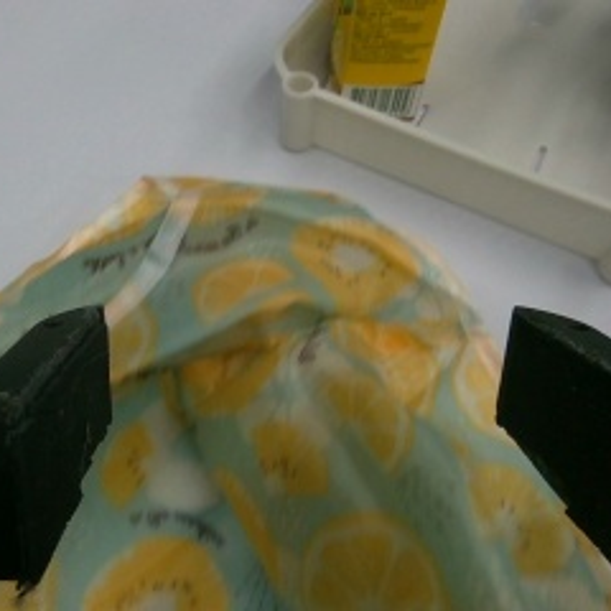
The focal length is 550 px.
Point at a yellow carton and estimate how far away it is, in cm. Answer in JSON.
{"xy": [385, 29], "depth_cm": 24.6}
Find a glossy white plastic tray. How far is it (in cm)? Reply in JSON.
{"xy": [551, 138], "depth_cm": 28.7}
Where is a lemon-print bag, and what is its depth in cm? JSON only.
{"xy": [311, 479], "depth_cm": 15.9}
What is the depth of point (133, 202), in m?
0.233
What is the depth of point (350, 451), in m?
0.155
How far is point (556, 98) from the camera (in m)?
0.302
